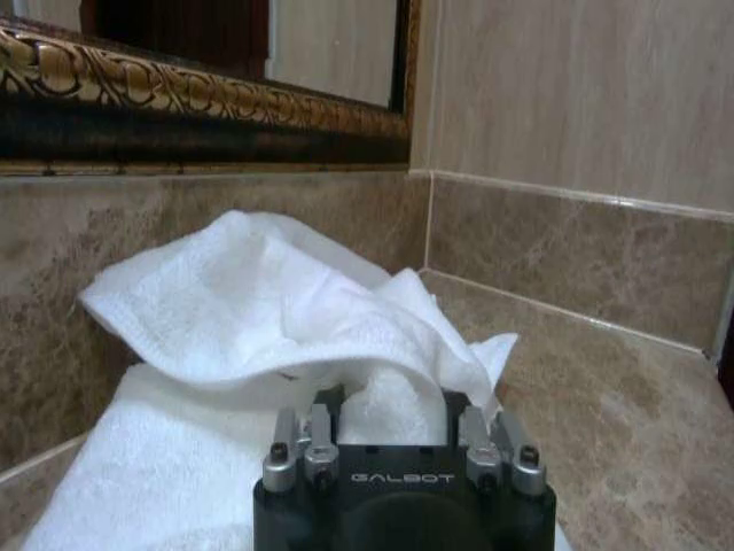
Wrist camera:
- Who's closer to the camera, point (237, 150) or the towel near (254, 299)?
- the towel near (254, 299)
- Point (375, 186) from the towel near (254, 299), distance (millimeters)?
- around 257 millimetres
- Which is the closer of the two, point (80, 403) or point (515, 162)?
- point (80, 403)
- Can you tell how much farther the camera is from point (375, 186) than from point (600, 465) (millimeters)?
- around 191 millimetres
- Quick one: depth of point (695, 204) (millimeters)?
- around 430 millimetres
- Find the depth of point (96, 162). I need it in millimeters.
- around 209 millimetres
